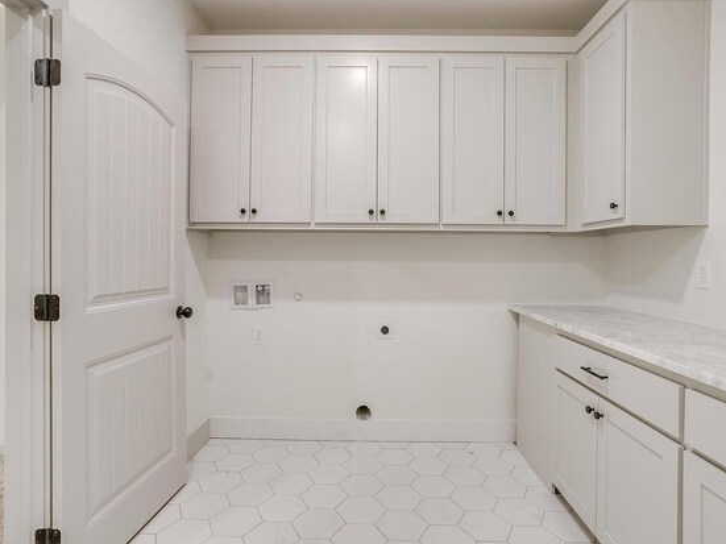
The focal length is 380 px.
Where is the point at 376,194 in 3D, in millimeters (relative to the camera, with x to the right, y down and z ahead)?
(81, -455, 2191)

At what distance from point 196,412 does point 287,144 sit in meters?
1.76

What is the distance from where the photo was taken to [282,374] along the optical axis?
258 cm

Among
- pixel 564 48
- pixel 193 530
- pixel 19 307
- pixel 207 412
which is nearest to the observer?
pixel 19 307

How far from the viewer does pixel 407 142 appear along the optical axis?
7.15 ft

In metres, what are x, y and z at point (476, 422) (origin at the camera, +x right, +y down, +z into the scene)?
(0.76, 1.00, 2.49)

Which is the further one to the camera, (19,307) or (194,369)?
(194,369)

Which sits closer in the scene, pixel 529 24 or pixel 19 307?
pixel 19 307

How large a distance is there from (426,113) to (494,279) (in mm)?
1148

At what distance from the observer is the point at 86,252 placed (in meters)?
1.42

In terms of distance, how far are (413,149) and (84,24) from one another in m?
1.55

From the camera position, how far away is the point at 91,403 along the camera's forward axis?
1.45m

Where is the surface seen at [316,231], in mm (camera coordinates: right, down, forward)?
(-291, -263, 2424)

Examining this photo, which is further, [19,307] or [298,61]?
[298,61]

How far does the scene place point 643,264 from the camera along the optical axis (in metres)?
2.06

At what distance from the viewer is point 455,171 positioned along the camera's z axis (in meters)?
2.18

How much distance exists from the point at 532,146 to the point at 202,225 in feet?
6.56

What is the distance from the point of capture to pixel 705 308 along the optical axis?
1.63 m

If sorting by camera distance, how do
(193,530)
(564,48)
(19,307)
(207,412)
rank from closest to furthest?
(19,307) < (193,530) < (564,48) < (207,412)

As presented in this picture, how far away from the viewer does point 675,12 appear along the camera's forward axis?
1655 millimetres

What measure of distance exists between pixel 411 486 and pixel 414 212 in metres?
1.49

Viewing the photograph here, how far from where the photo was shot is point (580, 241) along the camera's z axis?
96.3 inches

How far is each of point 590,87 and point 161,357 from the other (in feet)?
8.55
